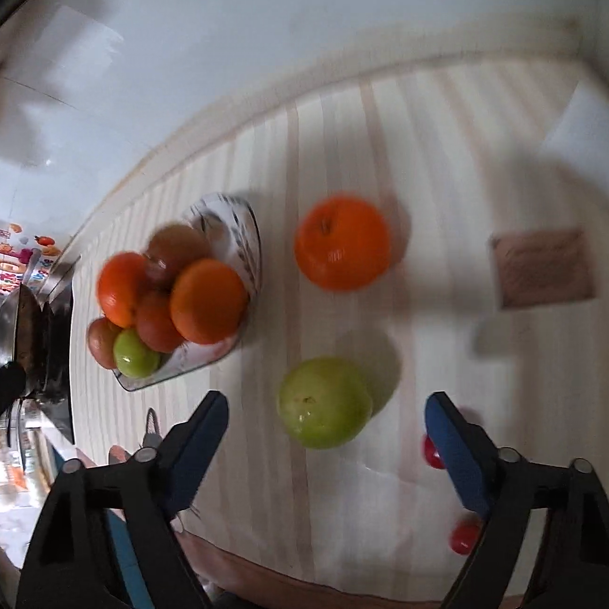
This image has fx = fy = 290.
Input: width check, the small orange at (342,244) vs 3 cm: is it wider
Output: yes
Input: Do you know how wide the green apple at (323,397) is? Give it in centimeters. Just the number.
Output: 5.0
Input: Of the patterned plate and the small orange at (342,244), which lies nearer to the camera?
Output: small orange
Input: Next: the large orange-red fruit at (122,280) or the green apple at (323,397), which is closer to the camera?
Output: green apple
